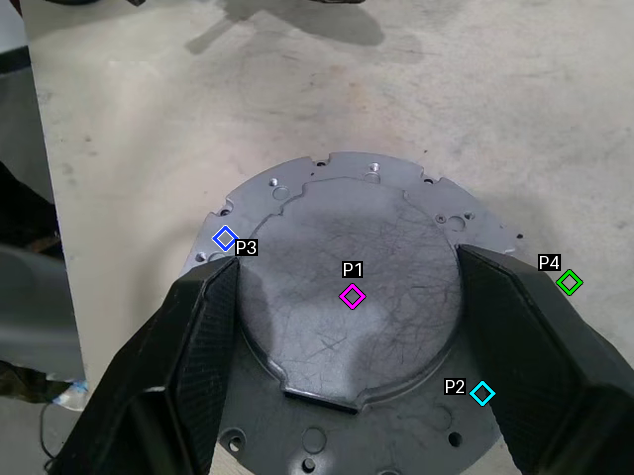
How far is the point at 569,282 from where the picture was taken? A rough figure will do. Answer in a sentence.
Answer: The point at 569,282 has a depth from the camera of 126 millimeters.
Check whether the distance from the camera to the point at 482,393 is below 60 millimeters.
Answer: No.
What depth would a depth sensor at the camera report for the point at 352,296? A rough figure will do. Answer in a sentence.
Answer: The camera depth at the point at 352,296 is 97 millimeters.
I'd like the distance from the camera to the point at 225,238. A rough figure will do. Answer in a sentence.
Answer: The estimated depth of the point at 225,238 from the camera is 109 millimeters.
